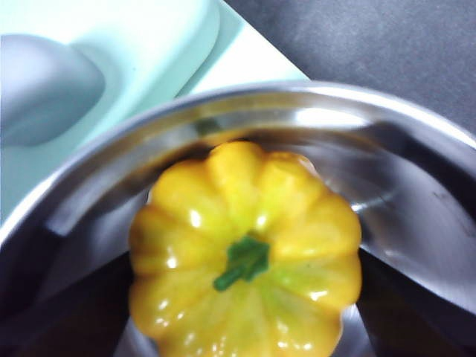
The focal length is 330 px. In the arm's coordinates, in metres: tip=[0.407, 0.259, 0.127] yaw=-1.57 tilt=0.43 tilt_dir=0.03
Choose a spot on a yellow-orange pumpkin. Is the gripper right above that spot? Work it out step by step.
Yellow-orange pumpkin: at (245, 252)
Going straight down, the gripper lands at: (246, 257)
Offset right in the image: about -0.001 m
Offset up in the image: about 0.007 m
Image right, in the arm's axes = (cos(yaw), sin(yaw)) = (cos(-1.57), sin(-1.57)) = (0.001, -1.000)
Image up, in the arm's axes = (-sin(yaw), cos(yaw)) = (1.000, 0.001)
Move = offset right * image right + offset up * image up = -0.001 * (0.001, -1.000) + 0.007 * (1.000, 0.001) = (0.007, 0.001) m
Goal = tip + move = (0.407, 0.259) + (0.007, 0.001) = (0.414, 0.260) m
Length of the move = sqrt(0.007^2 + 0.001^2) = 0.007 m
Lined up (within 0.02 m)? 0.007 < 0.02, so yes
